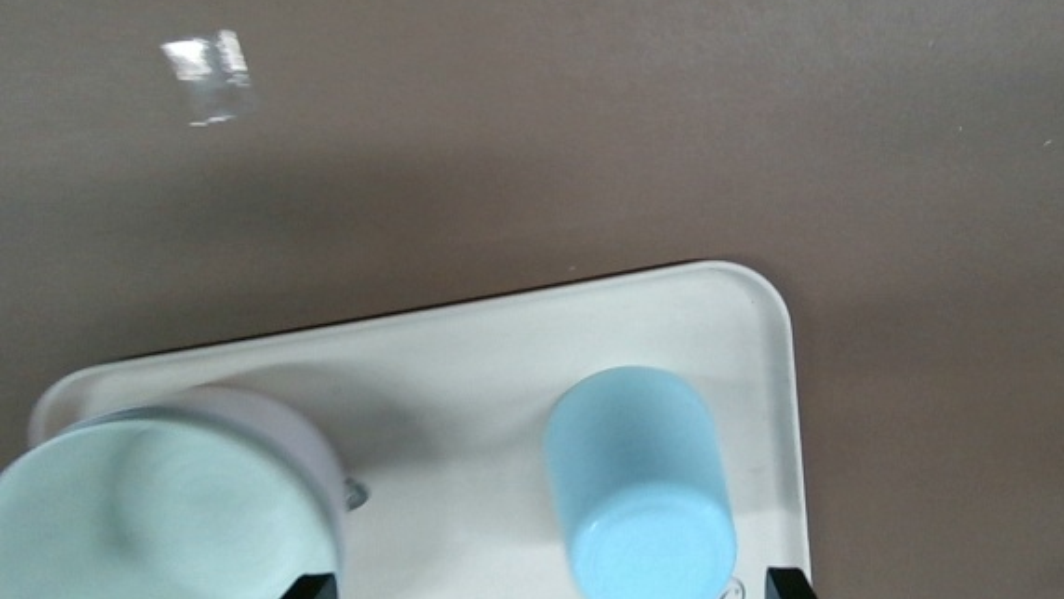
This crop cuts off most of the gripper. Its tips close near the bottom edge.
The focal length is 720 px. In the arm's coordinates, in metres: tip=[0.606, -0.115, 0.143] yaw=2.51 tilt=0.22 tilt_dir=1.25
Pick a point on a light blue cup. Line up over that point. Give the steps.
Light blue cup: at (635, 465)
Going straight down, the gripper lands at: (551, 356)
Offset right in the image ≈ 0.027 m
Offset up in the image ≈ -0.011 m
Image right, in the arm's axes = (cos(yaw), sin(yaw)) = (cos(2.51), sin(2.51)) = (-0.807, 0.590)
Image up, in the arm's axes = (-sin(yaw), cos(yaw)) = (-0.590, -0.807)
Move = offset right × image right + offset up × image up = 0.027 × (-0.807, 0.590) + (-0.011) × (-0.590, -0.807) = (-0.015, 0.025) m
Target = tip + move = (0.606, -0.115) + (-0.015, 0.025) = (0.591, -0.090) m
Distance to move = √((-0.015)² + 0.025²) = 0.029 m
Lined up before moving (within 0.02 m)? 0.029 ≥ 0.02, so no
